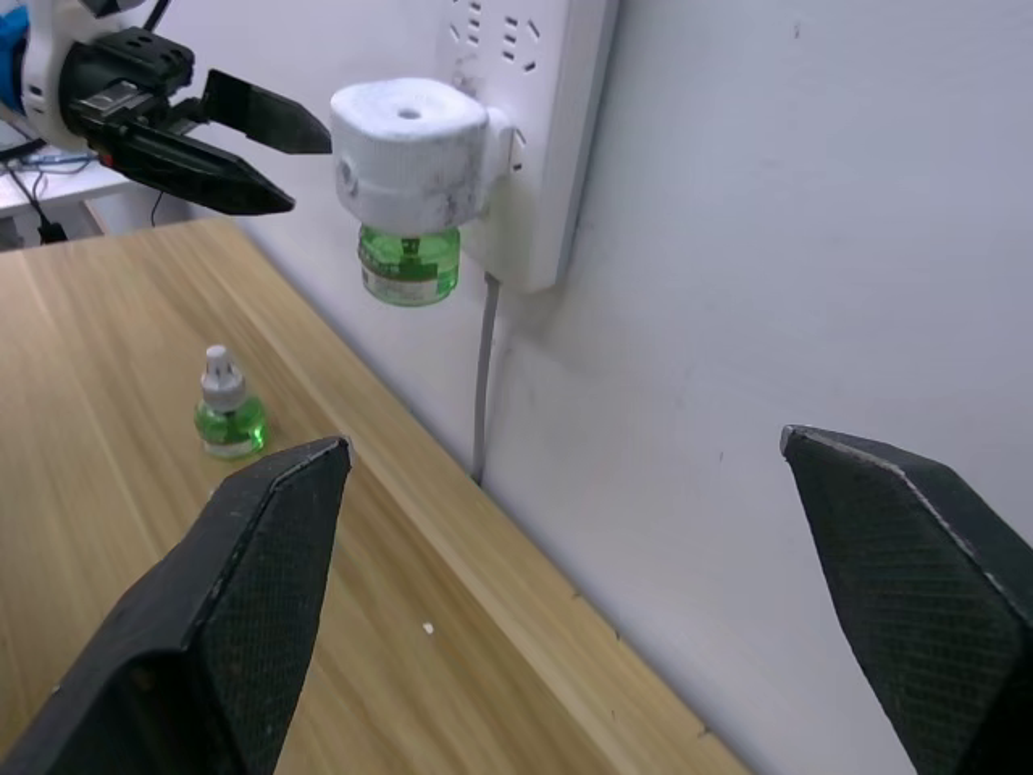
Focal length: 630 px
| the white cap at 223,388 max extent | 4.5 cm |
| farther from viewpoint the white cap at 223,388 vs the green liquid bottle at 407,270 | the white cap |
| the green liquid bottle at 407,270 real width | 4.2 cm |
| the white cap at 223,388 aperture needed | 2.6 cm |
